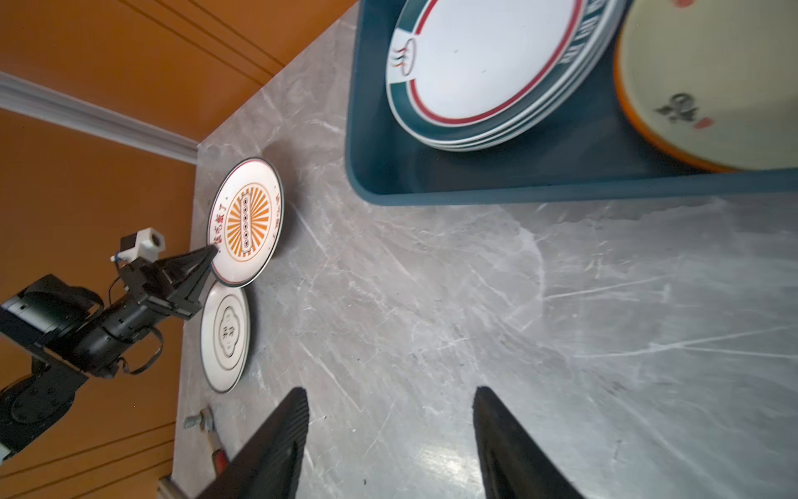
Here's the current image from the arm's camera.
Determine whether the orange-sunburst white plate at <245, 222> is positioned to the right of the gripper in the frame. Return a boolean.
False
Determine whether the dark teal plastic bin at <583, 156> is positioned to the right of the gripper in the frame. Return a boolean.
True
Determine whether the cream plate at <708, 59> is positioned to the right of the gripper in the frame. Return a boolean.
True
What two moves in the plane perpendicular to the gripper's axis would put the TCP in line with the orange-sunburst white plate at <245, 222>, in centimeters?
21.4 left, 8.0 down
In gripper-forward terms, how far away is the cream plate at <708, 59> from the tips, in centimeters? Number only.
11.9
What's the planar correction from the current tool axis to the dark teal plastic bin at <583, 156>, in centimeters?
13.9 right, 4.9 up
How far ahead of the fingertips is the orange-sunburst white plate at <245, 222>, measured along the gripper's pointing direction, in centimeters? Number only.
33.2
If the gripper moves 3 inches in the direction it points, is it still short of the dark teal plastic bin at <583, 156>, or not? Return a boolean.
True
